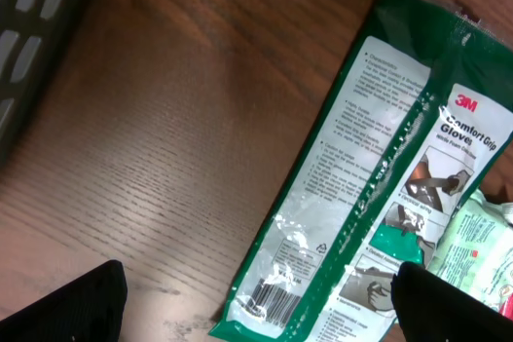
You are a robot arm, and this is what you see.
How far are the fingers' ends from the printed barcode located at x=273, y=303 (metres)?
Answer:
0.173
